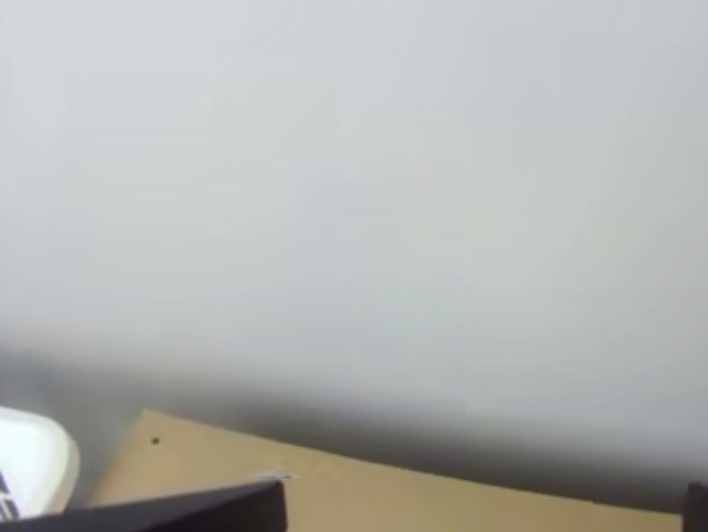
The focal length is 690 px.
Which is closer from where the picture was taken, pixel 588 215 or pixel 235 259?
pixel 588 215

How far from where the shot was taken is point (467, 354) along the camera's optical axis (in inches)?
21.53

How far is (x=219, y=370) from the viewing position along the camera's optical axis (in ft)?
2.099

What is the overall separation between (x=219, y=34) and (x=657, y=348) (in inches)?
16.20

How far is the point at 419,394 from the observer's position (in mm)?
582

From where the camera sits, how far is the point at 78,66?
0.533 metres

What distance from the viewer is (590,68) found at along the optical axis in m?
0.414

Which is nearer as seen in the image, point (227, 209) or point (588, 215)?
point (588, 215)

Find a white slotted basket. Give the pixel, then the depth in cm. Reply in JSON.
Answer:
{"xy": [4, 445], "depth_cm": 47.1}

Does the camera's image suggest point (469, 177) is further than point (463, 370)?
No

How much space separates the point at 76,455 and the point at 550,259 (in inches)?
14.56

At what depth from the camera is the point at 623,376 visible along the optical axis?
1.681ft

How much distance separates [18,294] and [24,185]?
13.7cm

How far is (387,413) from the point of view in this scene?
60.3cm

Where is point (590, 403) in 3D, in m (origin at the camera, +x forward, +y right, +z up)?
(0.535, 0.194, -0.114)

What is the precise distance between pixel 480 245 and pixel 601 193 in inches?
3.84

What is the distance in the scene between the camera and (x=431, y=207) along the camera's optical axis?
497 mm

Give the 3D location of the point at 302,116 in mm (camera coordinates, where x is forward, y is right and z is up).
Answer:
(494, -40, 109)
